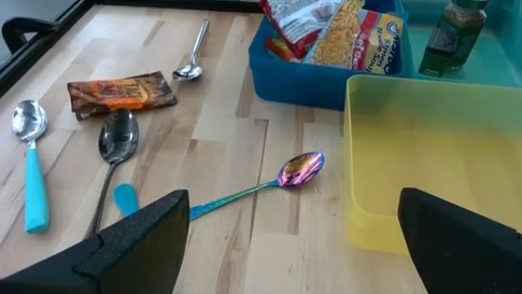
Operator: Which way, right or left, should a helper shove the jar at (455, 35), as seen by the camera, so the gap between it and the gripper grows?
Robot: right
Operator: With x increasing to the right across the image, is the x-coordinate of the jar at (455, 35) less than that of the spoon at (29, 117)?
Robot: no
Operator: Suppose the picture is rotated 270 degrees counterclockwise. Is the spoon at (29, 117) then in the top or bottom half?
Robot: top
